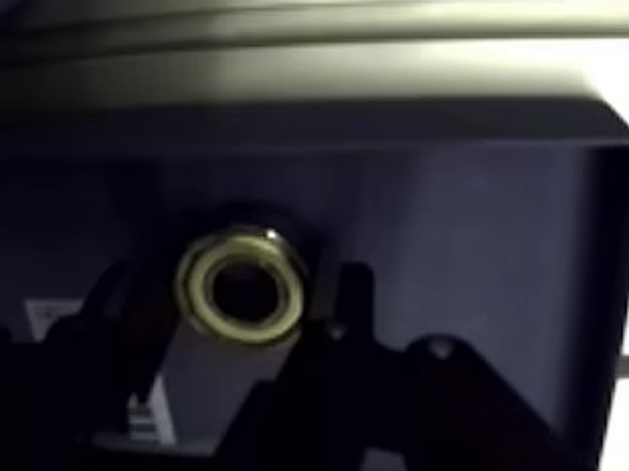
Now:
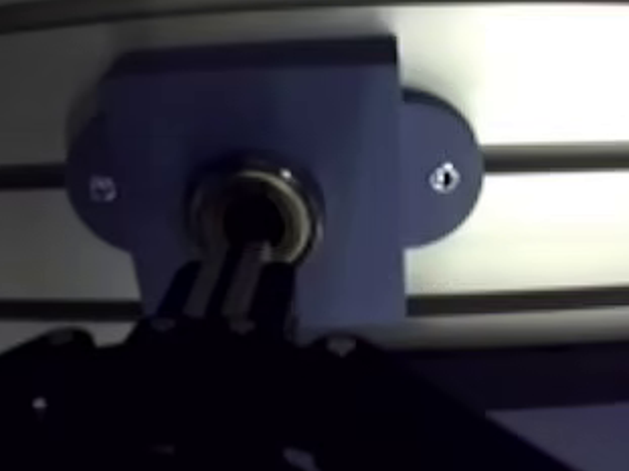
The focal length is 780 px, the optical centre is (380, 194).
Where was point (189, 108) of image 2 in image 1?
out of view
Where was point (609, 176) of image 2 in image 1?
out of view
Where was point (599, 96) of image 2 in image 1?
out of view
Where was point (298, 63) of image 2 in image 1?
out of view
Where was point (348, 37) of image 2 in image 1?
out of view
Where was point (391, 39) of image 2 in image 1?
out of view
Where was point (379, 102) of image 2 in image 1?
out of view
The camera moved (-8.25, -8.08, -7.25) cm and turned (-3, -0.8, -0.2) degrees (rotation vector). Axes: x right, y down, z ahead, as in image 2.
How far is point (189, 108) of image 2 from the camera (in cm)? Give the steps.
Match in image 1: out of view, so can't triangulate
Estimated depth ~ 18.7 cm
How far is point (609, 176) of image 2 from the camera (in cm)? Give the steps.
Match in image 1: out of view, so can't triangulate
Estimated depth ~ 22.2 cm
